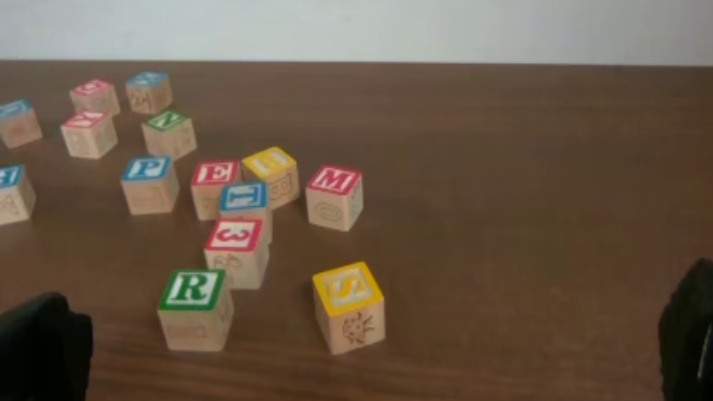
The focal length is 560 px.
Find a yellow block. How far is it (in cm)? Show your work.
Pixel: (348, 290)
Opposite edges: (321, 296), (373, 280)
Size in the image = √((373 - 321)² + (296 - 280)²) = 54 px
Real size ≈ 2.9 cm
Distance = focal length × real size / size in the image = 560 × 2.9 / 54 = 30.1 cm
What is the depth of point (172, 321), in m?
0.289
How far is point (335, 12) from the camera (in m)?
0.613
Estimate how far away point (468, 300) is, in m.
0.321
